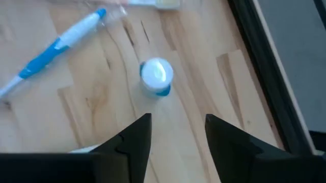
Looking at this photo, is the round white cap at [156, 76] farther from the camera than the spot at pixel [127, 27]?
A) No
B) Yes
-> A
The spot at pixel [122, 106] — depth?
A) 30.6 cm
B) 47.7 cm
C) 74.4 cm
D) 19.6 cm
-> D
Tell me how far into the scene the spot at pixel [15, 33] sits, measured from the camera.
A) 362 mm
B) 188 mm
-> B
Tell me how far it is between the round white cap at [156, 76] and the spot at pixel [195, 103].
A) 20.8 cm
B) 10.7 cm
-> B
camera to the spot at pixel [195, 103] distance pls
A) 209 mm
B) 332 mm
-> A
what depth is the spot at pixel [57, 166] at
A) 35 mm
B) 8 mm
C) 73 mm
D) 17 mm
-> A
